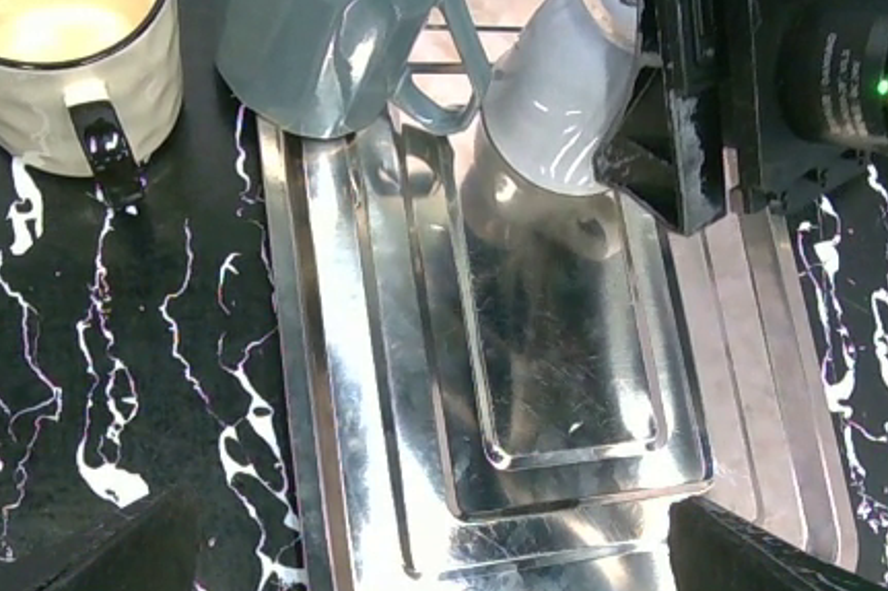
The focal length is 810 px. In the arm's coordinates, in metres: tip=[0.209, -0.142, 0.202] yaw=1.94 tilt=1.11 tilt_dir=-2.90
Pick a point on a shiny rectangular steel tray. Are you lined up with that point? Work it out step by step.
Shiny rectangular steel tray: at (511, 353)
Spot straight below the gripper: (330, 561)
Gap right in the image ≈ 0.079 m
Gap up in the image ≈ 0.096 m
Image right, in the arm's axes = (cos(yaw), sin(yaw)) = (cos(1.94), sin(1.94)) = (-0.361, 0.933)
Image up, in the arm's axes = (-sin(yaw), cos(yaw)) = (-0.933, -0.361)
Move = gap right × image right + gap up × image up = 0.079 × (-0.361, 0.933) + 0.096 × (-0.933, -0.361) = (-0.118, 0.039) m
Target = tip + move = (0.209, -0.142) + (-0.118, 0.039) = (0.091, -0.103) m
Length of the move = √((-0.118)² + 0.039²) = 0.124 m
Lined up (within 0.02 m)? 0.124 ≥ 0.02, so no
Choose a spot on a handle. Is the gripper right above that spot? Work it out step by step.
Handle: at (99, 130)
Spot straight below the gripper: (330, 561)
Gap right in the image ≈ -0.091 m
Gap up in the image ≈ 0.138 m
Image right, in the arm's axes = (cos(yaw), sin(yaw)) = (cos(1.94), sin(1.94)) = (-0.361, 0.933)
Image up, in the arm's axes = (-sin(yaw), cos(yaw)) = (-0.933, -0.361)
Move = gap right × image right + gap up × image up = -0.091 × (-0.361, 0.933) + 0.138 × (-0.933, -0.361) = (-0.096, -0.135) m
Target = tip + move = (0.209, -0.142) + (-0.096, -0.135) = (0.113, -0.277) m
Length of the move = √((-0.096)² + (-0.135)²) = 0.166 m
Lined up (within 0.02 m)? 0.166 ≥ 0.02, so no
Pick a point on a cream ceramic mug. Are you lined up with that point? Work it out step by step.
Cream ceramic mug: at (44, 11)
Spot straight below the gripper: (330, 561)
Gap right in the image ≈ -0.131 m
Gap up in the image ≈ 0.223 m
Image right, in the arm's axes = (cos(yaw), sin(yaw)) = (cos(1.94), sin(1.94)) = (-0.361, 0.933)
Image up, in the arm's axes = (-sin(yaw), cos(yaw)) = (-0.933, -0.361)
Move = gap right × image right + gap up × image up = -0.131 × (-0.361, 0.933) + 0.223 × (-0.933, -0.361) = (-0.161, -0.203) m
Target = tip + move = (0.209, -0.142) + (-0.161, -0.203) = (0.048, -0.345) m
Length of the move = √((-0.161)² + (-0.203)²) = 0.259 m
Lined up (within 0.02 m)? 0.259 ≥ 0.02, so no
